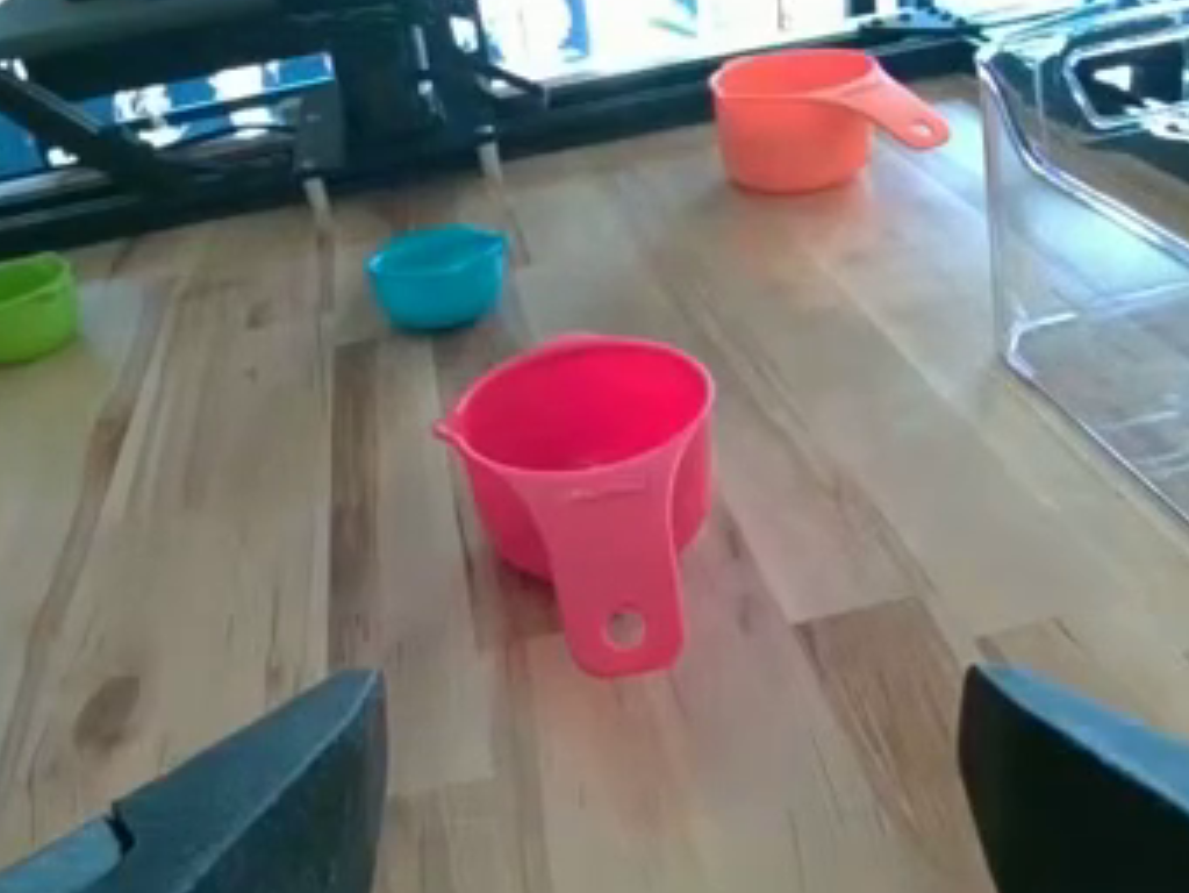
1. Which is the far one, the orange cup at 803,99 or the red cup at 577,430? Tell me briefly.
That's the orange cup.
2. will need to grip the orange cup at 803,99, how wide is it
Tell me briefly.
Maybe 100 millimetres.
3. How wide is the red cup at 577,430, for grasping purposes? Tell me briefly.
That'd be about 70 millimetres.
